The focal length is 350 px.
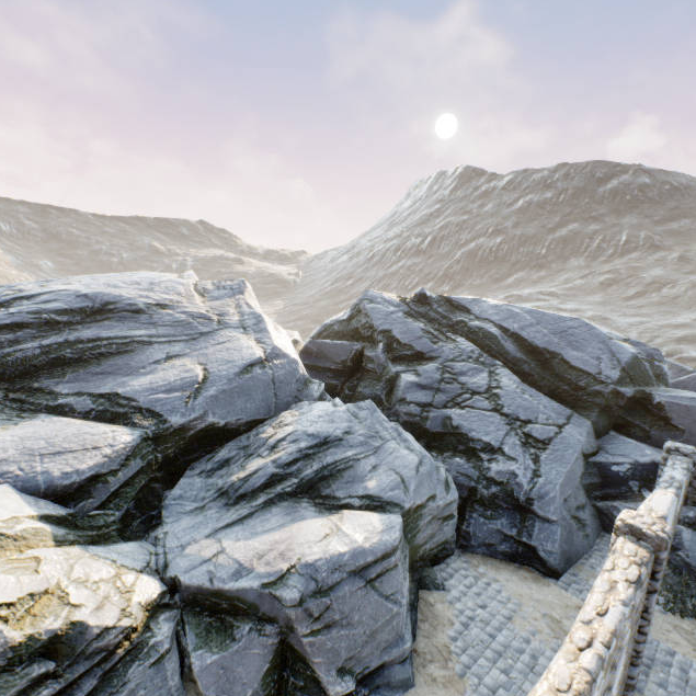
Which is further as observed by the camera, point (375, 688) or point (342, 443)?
point (342, 443)

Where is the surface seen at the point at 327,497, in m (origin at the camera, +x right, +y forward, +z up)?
(-0.49, 8.17, -3.49)

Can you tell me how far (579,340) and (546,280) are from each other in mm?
59978

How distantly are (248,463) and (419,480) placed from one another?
4.37m

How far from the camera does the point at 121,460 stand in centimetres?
762

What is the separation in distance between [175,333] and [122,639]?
358 inches

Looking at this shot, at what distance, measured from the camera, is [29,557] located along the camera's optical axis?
211 inches

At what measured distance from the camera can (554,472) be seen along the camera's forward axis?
32.2ft

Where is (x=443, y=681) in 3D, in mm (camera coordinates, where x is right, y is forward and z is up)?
(1750, 6436, -6134)

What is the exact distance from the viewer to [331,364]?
1617cm

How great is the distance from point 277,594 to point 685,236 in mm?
89072

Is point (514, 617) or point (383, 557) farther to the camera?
point (514, 617)

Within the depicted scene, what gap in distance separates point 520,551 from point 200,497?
28.2 feet

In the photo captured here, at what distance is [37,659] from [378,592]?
5.01 m

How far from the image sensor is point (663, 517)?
692cm

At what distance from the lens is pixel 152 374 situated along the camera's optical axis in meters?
10.5

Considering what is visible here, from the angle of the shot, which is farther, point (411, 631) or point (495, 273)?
point (495, 273)

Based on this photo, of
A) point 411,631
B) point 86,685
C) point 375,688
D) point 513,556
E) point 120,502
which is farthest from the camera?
point 513,556

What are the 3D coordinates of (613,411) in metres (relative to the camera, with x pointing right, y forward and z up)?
(9.51, 12.60, -2.30)

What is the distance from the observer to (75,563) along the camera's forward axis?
19.0ft

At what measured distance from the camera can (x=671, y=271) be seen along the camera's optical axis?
55045 mm

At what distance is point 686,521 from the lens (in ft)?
32.5

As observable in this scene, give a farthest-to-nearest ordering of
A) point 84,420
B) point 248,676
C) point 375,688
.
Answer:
point 84,420 → point 375,688 → point 248,676
